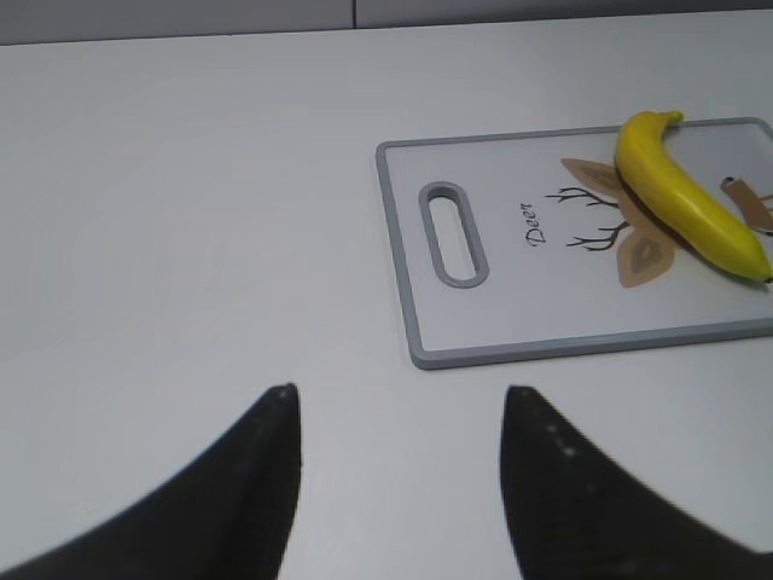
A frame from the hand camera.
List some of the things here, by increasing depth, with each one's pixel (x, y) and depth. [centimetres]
- white cutting board: [536, 291], 41.9 cm
- yellow banana: [643, 161], 46.3 cm

